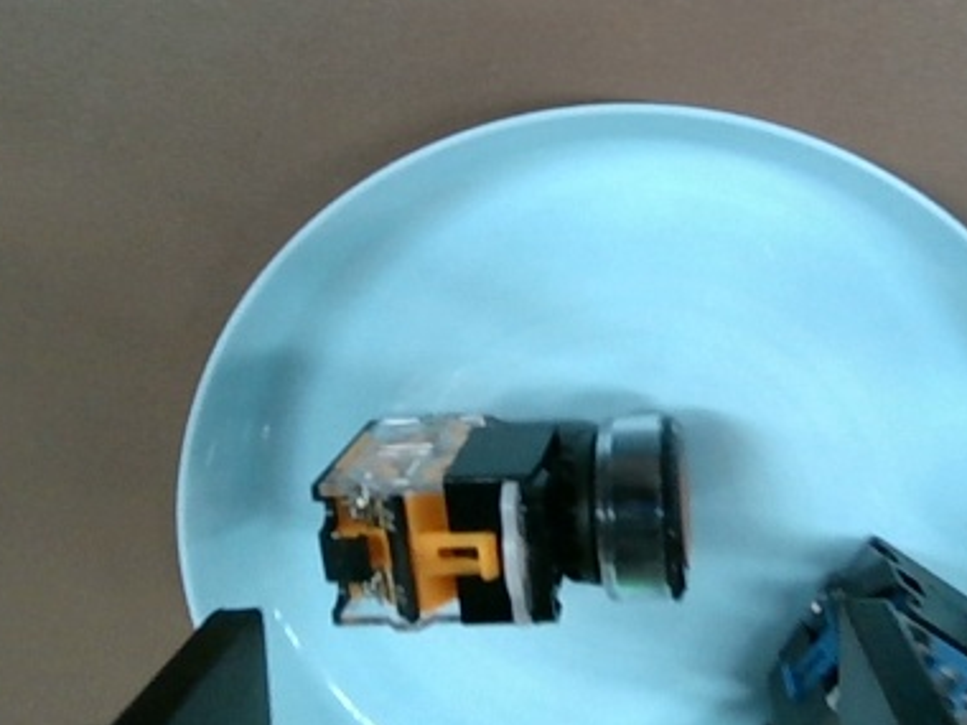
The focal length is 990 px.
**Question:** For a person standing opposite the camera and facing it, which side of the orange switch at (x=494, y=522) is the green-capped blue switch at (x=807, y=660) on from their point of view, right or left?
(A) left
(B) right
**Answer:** A

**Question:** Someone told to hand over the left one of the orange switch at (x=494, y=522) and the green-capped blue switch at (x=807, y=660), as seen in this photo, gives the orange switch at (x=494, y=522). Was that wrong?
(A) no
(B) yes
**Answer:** A

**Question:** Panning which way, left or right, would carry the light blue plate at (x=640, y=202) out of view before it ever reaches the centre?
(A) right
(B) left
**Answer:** B

